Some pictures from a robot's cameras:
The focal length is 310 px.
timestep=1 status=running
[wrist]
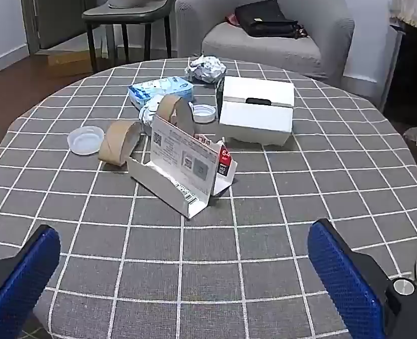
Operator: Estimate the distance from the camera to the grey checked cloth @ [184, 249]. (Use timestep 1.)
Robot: approximately 22 centimetres
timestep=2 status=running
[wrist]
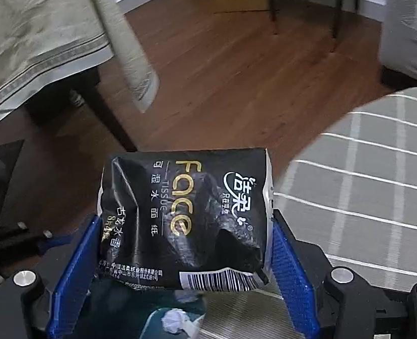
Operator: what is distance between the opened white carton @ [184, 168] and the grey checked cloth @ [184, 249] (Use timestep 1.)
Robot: approximately 7 centimetres
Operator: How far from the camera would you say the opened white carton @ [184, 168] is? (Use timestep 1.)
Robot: approximately 26 centimetres
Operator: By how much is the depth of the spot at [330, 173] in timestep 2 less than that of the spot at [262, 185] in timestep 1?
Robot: 7 centimetres
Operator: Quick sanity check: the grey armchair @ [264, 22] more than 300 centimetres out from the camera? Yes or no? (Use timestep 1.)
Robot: no
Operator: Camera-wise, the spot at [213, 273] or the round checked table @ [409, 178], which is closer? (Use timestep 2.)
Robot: the spot at [213, 273]
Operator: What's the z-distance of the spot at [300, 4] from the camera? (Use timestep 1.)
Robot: approximately 130 centimetres
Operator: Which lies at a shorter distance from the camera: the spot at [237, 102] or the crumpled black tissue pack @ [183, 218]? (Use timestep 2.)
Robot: the crumpled black tissue pack @ [183, 218]
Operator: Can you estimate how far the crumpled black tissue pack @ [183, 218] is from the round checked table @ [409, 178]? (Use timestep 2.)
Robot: approximately 18 centimetres
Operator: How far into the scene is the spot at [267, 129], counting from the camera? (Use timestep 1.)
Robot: approximately 30 centimetres
